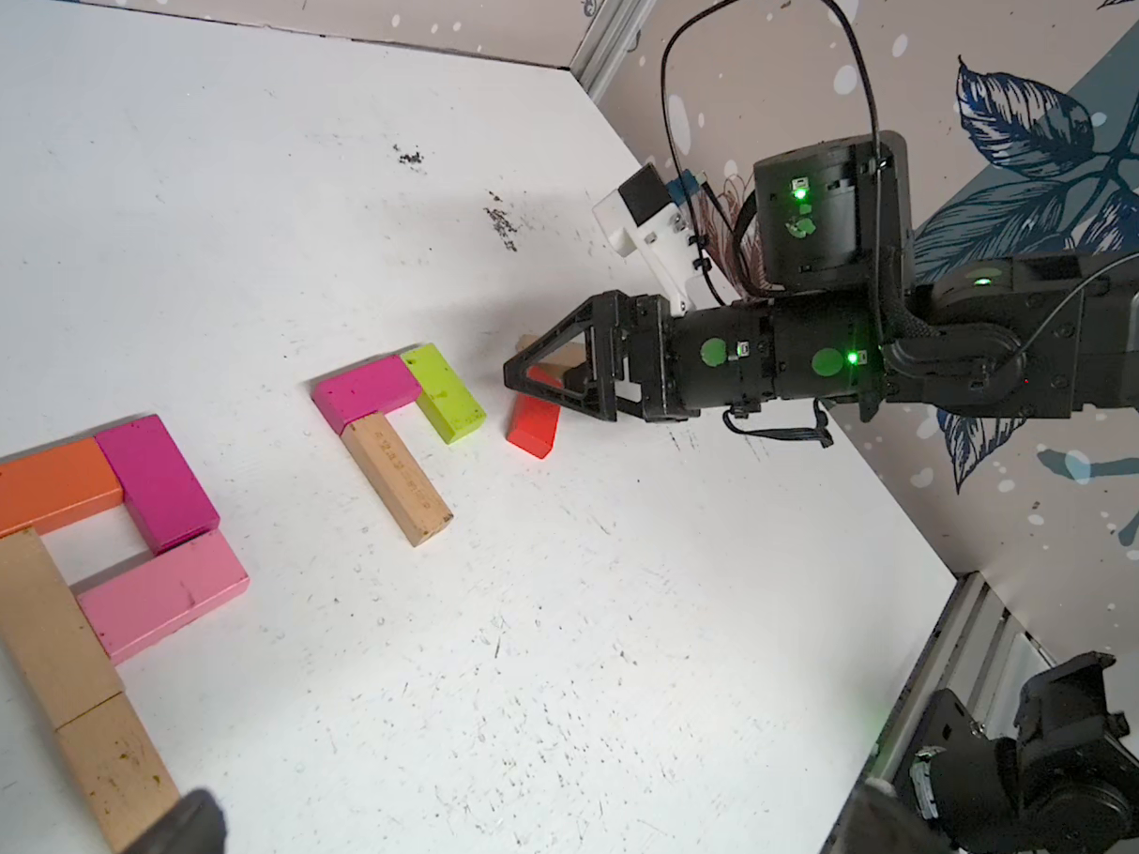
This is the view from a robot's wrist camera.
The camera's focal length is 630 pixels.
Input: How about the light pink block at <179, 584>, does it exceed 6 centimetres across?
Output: nope
